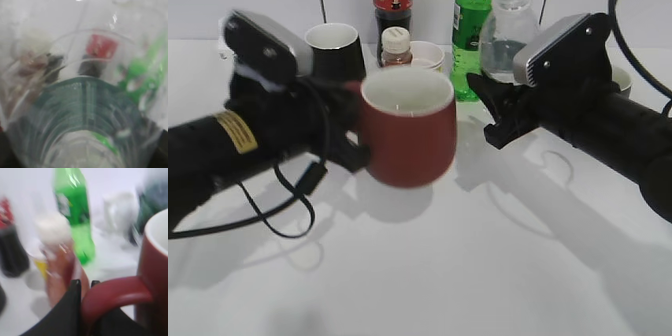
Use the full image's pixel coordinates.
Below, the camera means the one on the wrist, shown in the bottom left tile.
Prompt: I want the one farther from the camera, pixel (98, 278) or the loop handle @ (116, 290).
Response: pixel (98, 278)

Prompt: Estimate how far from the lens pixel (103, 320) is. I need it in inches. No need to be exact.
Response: 3

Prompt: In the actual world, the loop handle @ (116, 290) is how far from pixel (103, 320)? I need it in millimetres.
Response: 13

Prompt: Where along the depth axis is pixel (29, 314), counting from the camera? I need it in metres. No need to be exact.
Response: 0.28

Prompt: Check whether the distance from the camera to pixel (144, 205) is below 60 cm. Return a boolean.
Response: True

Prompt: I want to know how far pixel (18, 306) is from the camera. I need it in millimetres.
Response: 297

